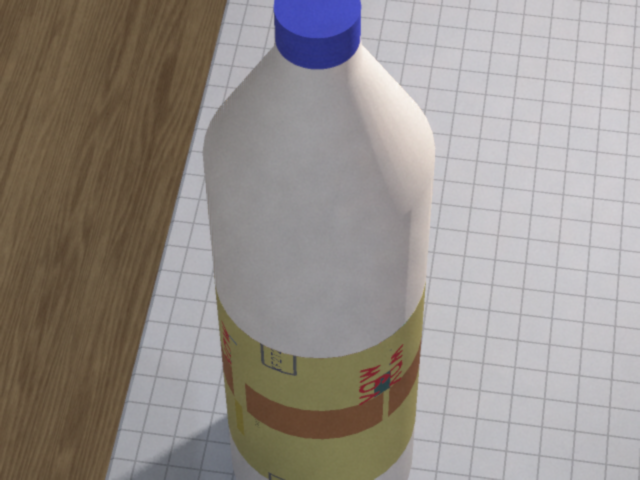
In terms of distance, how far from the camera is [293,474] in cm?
78.0

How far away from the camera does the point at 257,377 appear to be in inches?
28.57

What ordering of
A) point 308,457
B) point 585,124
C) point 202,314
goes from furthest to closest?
point 585,124 → point 202,314 → point 308,457

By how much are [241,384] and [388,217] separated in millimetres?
139

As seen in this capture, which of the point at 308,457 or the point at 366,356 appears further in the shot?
the point at 308,457

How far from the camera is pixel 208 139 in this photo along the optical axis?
0.658 metres

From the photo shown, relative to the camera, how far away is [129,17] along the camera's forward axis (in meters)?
2.004

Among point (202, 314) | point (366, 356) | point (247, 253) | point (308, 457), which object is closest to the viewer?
point (247, 253)

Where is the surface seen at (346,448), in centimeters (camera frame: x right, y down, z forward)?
(1.2, 9.1, 76.0)

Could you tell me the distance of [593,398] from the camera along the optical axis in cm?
86.5

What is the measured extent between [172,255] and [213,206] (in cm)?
26.3

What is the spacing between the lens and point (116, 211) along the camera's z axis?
1841mm

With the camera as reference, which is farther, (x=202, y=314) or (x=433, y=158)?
(x=202, y=314)

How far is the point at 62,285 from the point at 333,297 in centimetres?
115.5

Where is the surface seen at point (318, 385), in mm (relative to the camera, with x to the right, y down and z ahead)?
(-1, 59, 714)

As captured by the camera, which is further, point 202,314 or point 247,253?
point 202,314

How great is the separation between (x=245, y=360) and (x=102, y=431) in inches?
38.90

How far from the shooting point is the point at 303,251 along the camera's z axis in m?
0.639

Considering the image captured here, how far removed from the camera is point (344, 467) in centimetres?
77.3

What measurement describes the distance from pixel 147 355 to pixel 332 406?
179 mm

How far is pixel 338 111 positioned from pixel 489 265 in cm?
31.6

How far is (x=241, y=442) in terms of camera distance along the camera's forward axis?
79.1cm

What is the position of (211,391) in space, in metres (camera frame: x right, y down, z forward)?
(-0.054, 0.075, 0.869)
